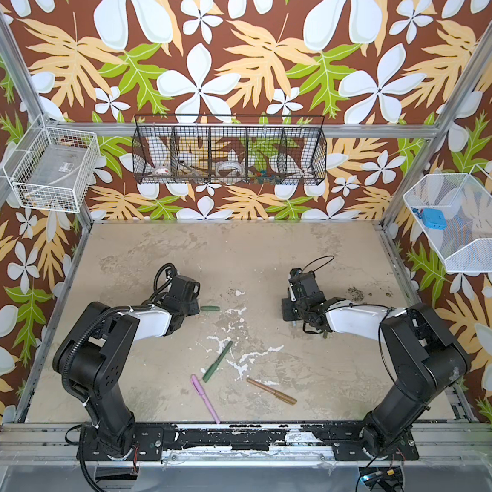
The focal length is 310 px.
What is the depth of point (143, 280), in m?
1.062
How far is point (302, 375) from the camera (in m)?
0.861
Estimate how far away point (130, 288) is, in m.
1.041
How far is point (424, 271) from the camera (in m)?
1.036
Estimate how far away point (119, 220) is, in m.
1.270
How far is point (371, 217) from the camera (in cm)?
126.5
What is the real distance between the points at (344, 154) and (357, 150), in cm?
4.2
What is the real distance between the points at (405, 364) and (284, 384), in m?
0.414
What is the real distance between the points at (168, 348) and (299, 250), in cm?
57.7
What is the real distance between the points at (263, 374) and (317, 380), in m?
0.148
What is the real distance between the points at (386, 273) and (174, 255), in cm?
74.4
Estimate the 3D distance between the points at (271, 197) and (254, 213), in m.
0.103
